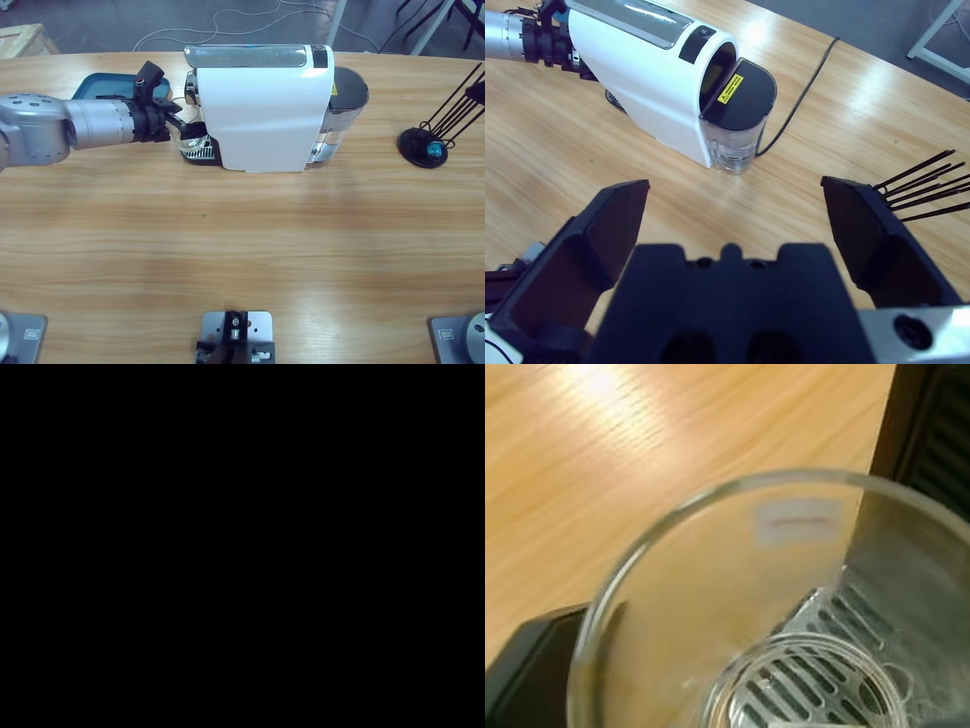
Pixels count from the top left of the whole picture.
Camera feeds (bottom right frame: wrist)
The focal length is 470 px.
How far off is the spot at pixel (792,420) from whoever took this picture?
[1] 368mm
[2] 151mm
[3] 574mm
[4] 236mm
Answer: 4
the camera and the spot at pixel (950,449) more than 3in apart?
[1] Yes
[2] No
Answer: 1
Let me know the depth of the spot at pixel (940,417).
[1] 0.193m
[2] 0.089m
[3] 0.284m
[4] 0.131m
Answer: 2
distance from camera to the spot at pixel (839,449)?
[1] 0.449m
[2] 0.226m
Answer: 2
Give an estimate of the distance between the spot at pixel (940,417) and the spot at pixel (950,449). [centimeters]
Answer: 0.6cm
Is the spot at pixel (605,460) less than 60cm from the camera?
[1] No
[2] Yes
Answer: 2
